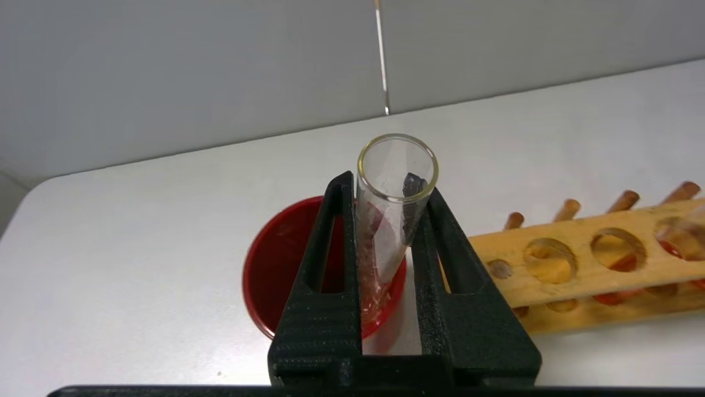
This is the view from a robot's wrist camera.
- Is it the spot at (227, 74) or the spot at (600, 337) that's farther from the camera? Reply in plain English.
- Between the spot at (227, 74) and the spot at (600, 337), the one lying at greater depth is the spot at (227, 74).
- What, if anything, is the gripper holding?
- The gripper is holding a clear glass tube with an open top.
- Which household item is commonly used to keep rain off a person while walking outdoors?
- An umbrella.
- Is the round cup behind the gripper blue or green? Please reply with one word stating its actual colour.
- Red.
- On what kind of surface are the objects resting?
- The objects are resting on a plain white tabletop.
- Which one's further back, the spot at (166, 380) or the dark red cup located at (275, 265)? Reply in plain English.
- Ranking the spot at (166, 380) and the dark red cup located at (275, 265) by depth, the farther comes out as the spot at (166, 380).
